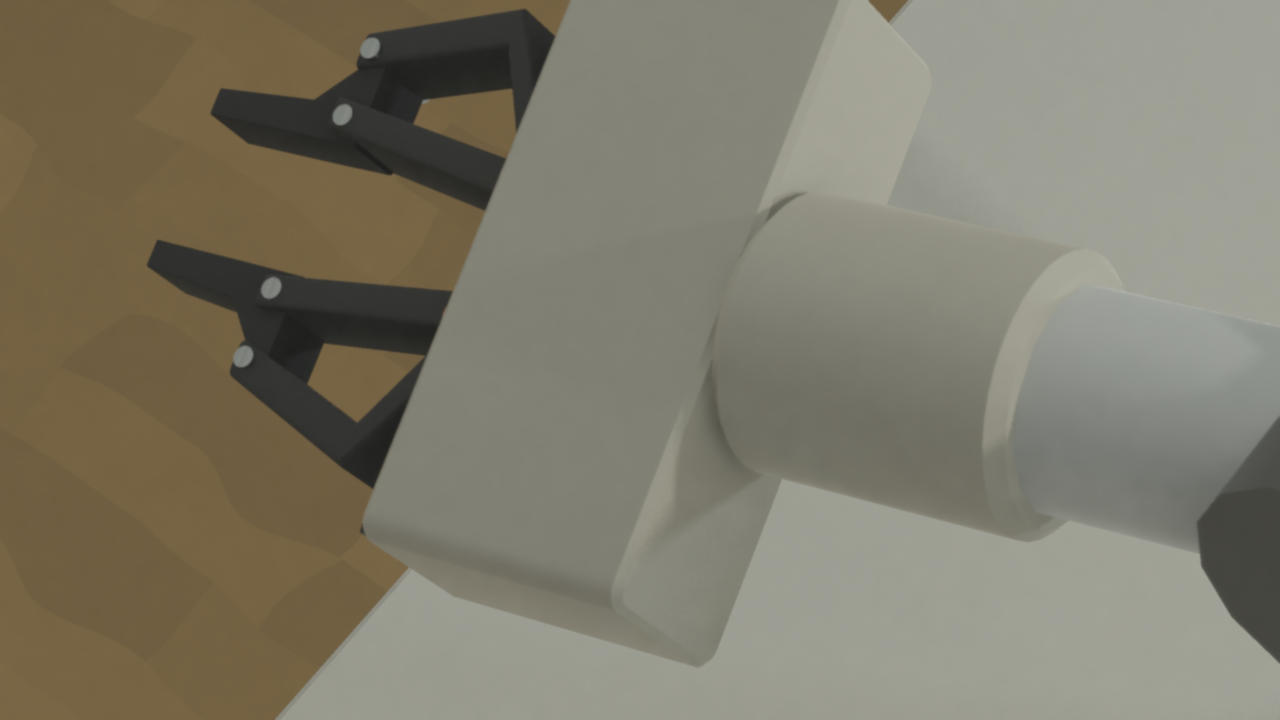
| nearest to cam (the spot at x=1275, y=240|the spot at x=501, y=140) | the spot at x=1275, y=240 |
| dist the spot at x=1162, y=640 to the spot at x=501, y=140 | 50.3 inches |
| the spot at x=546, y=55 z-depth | 34.2 inches |
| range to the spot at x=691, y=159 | 32.3 inches |
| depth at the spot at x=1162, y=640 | 46.0 inches |
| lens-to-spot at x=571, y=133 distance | 32.9 inches |
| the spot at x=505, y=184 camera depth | 33.0 inches |
